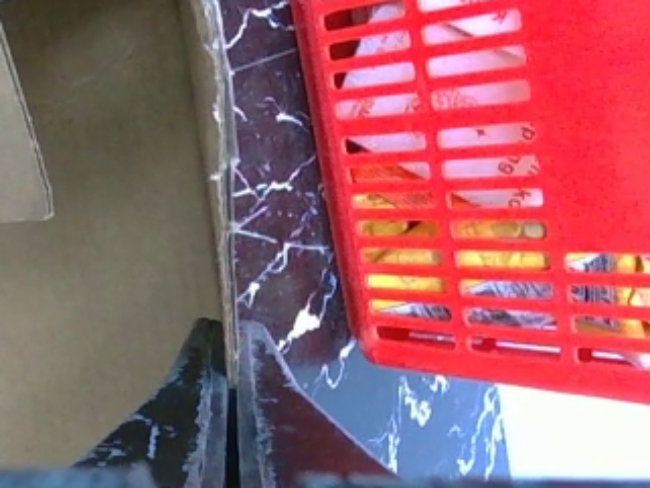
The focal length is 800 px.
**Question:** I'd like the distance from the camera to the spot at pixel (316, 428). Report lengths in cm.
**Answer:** 9.4 cm

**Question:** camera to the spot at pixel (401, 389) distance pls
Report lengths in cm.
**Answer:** 51.5 cm

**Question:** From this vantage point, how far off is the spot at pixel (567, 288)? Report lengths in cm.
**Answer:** 36.8 cm

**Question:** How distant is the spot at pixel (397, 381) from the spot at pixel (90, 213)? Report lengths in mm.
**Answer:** 369 mm

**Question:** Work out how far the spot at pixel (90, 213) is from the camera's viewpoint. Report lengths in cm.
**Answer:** 16.3 cm

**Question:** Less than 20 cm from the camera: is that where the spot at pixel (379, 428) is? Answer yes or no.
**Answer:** no

